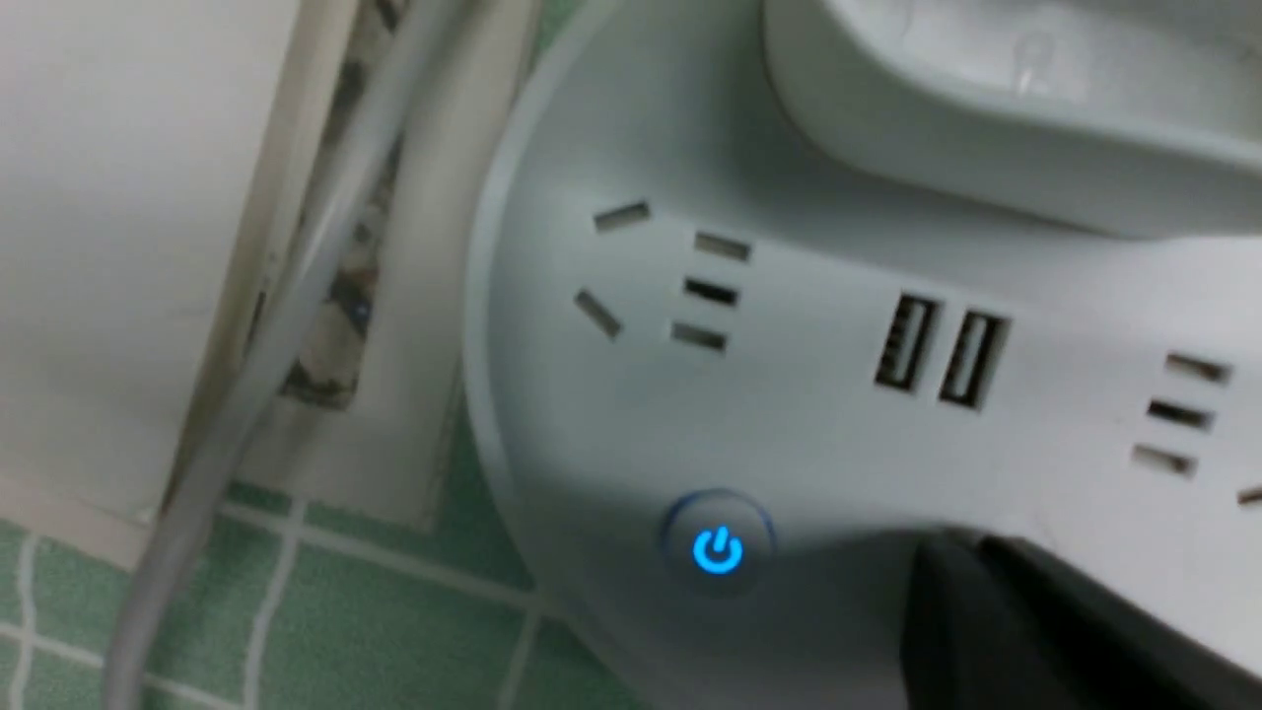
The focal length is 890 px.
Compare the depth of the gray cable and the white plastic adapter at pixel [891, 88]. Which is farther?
The gray cable.

